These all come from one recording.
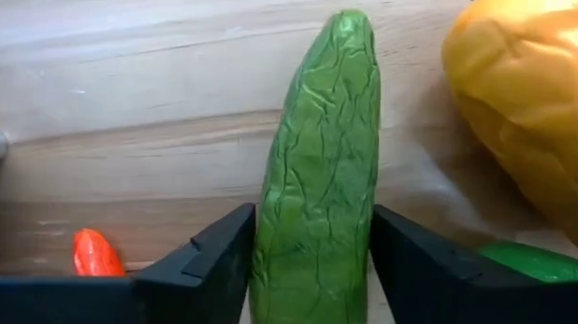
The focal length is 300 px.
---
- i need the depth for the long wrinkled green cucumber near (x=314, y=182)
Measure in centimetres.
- roughly 8.6 centimeters
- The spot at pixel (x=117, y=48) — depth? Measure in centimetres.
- roughly 11.9 centimeters
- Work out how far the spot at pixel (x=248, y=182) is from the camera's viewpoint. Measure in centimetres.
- roughly 11.8 centimeters
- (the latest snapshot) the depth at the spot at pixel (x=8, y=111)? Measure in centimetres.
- roughly 12.0 centimeters
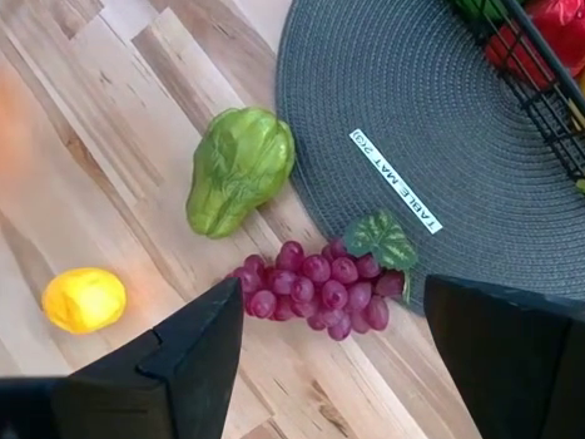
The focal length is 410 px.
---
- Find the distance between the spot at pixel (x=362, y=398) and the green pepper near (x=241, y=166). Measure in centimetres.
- roughly 19.9 centimeters
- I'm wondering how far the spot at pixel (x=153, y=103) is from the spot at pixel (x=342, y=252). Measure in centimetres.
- roughly 20.2 centimeters
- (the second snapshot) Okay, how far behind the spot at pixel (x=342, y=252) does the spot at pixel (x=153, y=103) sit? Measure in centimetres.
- roughly 6.2 centimeters
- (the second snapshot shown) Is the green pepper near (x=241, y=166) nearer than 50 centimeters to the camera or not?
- yes
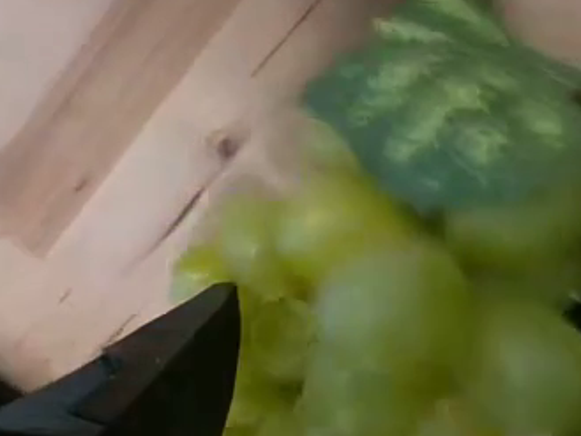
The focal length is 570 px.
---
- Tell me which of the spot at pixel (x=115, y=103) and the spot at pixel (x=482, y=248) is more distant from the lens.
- the spot at pixel (x=115, y=103)
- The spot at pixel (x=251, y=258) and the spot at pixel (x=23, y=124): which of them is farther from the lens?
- the spot at pixel (x=23, y=124)
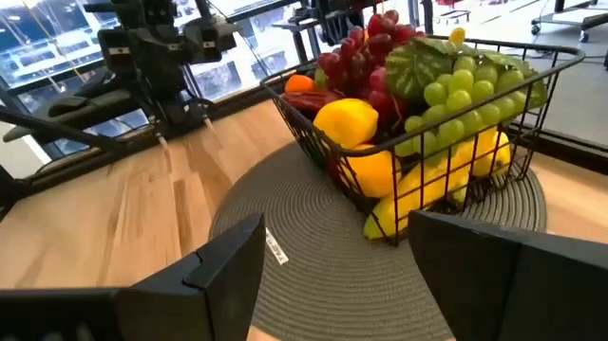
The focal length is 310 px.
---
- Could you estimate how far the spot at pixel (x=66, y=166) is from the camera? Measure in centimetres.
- roughly 67.0 centimeters
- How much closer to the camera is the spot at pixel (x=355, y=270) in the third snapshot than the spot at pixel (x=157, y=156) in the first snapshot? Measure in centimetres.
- 4.0 centimeters
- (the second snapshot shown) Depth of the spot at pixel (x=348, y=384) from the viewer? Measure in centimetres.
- roughly 31.4 centimeters
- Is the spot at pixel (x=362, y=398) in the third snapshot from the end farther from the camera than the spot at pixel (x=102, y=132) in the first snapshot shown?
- yes
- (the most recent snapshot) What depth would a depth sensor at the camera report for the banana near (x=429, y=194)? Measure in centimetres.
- roughly 27.7 centimeters
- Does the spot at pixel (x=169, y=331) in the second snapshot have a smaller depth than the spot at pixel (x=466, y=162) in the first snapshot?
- yes
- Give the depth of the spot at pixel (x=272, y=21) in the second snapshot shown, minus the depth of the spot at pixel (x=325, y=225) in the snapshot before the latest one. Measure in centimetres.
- 23.6 centimeters
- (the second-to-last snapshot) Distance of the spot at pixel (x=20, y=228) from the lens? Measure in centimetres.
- roughly 16.0 centimeters
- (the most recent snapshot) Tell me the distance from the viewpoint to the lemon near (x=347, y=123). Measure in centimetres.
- roughly 28.5 centimeters
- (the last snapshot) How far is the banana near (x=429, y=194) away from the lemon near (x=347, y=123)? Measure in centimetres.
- roughly 9.8 centimeters
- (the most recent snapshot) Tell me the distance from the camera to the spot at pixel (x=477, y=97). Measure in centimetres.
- roughly 23.6 centimeters
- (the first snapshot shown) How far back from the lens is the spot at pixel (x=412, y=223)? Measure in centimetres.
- roughly 8.7 centimeters
